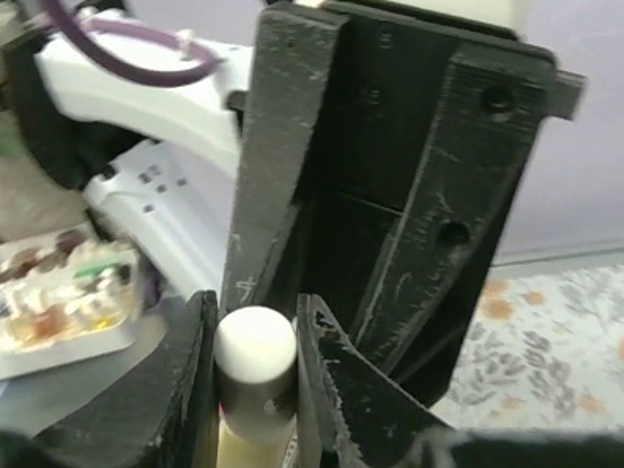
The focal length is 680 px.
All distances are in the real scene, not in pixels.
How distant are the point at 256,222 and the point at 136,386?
0.271 ft

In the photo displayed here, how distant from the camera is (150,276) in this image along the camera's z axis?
35.13 inches

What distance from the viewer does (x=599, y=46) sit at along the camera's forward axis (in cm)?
67.9

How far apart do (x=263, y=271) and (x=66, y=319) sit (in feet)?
2.401

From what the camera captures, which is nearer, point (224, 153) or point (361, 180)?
point (361, 180)

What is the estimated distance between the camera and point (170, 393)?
0.089m

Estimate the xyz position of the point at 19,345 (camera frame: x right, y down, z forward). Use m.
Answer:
(-0.364, 0.139, 0.822)

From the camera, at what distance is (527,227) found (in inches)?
32.21

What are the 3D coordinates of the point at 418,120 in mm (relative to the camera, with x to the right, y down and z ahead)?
(27, -29, 175)

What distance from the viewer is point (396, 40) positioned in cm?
16.8

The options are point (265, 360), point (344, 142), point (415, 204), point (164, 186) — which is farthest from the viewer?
point (164, 186)

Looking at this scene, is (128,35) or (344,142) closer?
(344,142)

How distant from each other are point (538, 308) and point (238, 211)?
0.589 metres

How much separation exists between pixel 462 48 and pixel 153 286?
77.9cm

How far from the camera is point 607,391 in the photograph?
0.606 meters

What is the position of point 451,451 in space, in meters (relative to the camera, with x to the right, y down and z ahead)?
(0.008, 0.013, 0.041)

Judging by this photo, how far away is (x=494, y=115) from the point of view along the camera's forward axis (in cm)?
15.6

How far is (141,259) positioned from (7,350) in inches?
7.92

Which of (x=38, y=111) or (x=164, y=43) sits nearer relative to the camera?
(x=164, y=43)

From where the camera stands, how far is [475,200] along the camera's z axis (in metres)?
0.159

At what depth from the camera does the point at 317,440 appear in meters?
0.099

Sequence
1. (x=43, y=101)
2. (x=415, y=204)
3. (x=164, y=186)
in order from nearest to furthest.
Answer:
1. (x=415, y=204)
2. (x=43, y=101)
3. (x=164, y=186)
